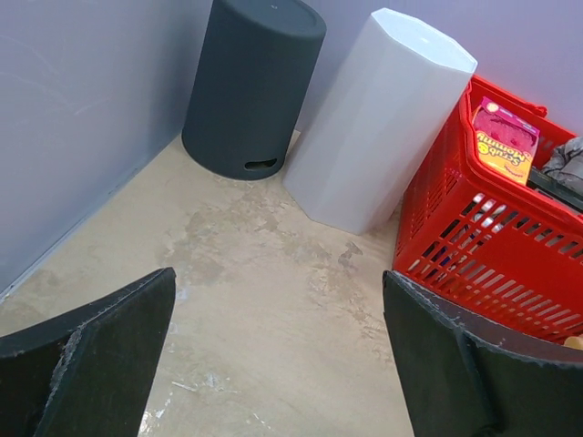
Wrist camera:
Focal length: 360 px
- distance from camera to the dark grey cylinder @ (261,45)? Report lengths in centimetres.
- 44.5 centimetres or so.
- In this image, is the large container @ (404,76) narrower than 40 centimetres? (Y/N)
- Y
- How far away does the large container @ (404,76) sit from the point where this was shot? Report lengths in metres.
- It's 0.430 metres away.
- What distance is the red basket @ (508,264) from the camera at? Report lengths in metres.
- That's 0.471 metres.
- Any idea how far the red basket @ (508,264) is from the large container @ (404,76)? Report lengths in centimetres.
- I'd say 28.2 centimetres.
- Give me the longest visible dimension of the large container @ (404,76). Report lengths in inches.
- I'd say 12.9 inches.
